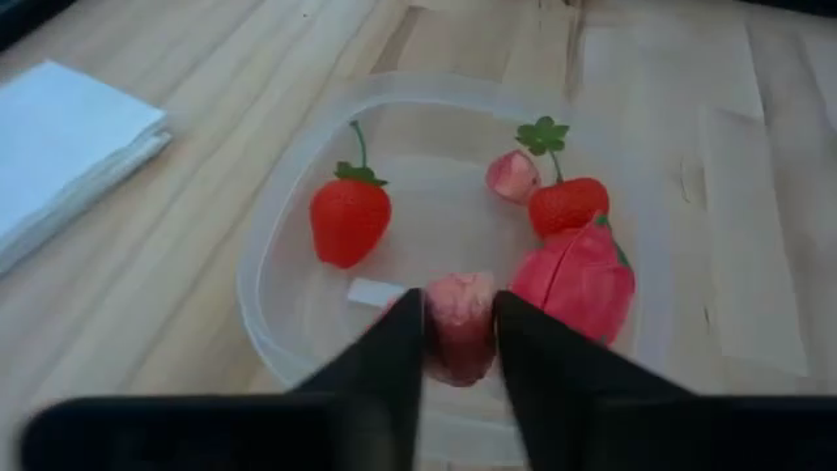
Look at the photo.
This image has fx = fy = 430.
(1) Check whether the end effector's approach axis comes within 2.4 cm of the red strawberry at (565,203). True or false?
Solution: False
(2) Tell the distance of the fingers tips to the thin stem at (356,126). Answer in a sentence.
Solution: The gap from the gripper tips to the thin stem at (356,126) is around 14.0 cm.
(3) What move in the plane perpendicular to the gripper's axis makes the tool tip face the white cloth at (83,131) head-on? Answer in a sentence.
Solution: Pointing the fingers straight at the white cloth at (83,131) calls for a shift of 20.8 cm to the left and 3.1 cm up.
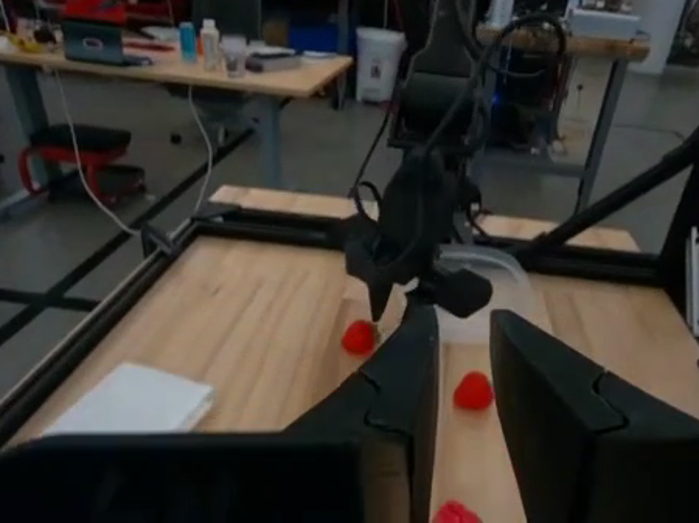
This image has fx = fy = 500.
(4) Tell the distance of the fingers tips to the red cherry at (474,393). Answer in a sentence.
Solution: The gap from the gripper tips to the red cherry at (474,393) is around 44.2 cm.
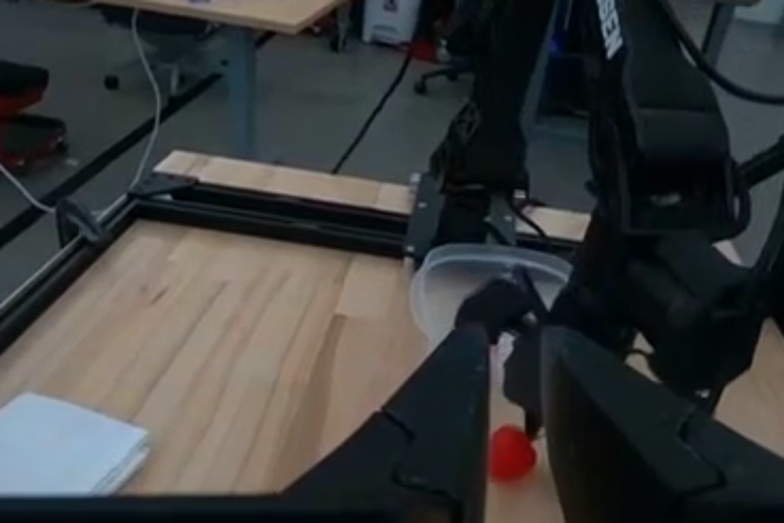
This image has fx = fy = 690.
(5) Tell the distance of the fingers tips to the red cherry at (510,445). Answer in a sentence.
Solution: The gap from the gripper tips to the red cherry at (510,445) is around 43.2 cm.
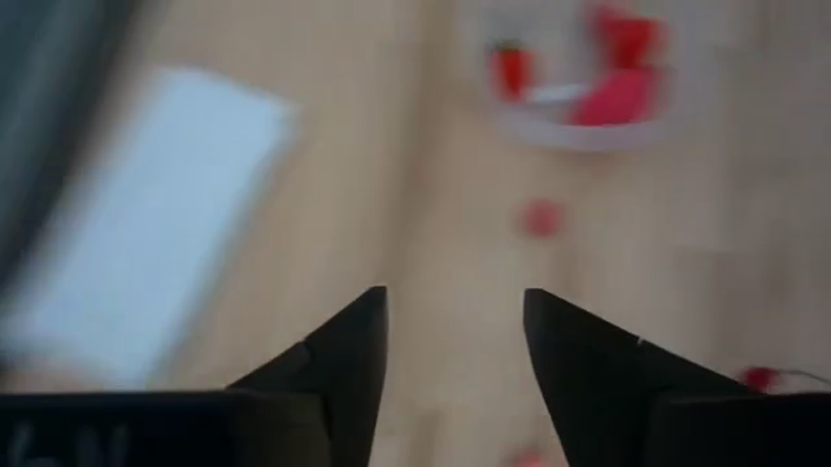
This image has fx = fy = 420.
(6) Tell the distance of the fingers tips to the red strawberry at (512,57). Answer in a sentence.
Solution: The gap from the gripper tips to the red strawberry at (512,57) is around 31.7 cm.
